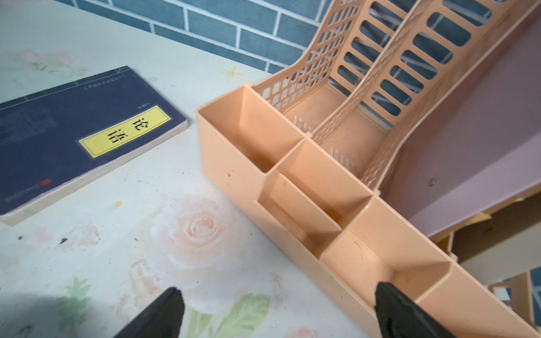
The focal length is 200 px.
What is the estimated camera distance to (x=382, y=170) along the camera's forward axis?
212 millimetres

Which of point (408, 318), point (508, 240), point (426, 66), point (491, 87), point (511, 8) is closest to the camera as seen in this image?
point (408, 318)

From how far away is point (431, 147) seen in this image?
239 millimetres

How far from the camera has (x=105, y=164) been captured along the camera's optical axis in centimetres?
21.6

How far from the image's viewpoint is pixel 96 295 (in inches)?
6.73

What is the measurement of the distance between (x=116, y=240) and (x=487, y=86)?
38.7 cm

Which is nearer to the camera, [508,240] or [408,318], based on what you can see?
[408,318]

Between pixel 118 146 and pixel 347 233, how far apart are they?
275 millimetres

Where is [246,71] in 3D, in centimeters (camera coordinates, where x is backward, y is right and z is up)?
(-38.7, -4.4, 17.1)

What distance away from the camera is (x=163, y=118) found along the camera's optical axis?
10.44 inches

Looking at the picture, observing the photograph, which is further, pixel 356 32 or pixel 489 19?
pixel 356 32

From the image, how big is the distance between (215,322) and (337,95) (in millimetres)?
414

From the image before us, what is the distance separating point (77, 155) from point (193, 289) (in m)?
0.178

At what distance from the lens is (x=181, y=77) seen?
33.2 centimetres

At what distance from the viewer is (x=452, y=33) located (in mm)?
310

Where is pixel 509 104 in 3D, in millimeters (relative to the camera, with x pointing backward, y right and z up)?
(-149, 178, 45)

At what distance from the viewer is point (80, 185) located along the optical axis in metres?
0.208

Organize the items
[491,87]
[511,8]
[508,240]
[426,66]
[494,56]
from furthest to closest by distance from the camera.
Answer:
1. [426,66]
2. [511,8]
3. [494,56]
4. [491,87]
5. [508,240]

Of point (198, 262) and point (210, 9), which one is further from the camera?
point (210, 9)

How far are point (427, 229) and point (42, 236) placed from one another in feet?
1.128

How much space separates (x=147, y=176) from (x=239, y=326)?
17.9cm

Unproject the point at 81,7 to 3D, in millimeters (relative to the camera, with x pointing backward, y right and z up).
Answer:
(-367, -330, 262)

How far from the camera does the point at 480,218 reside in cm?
14.8
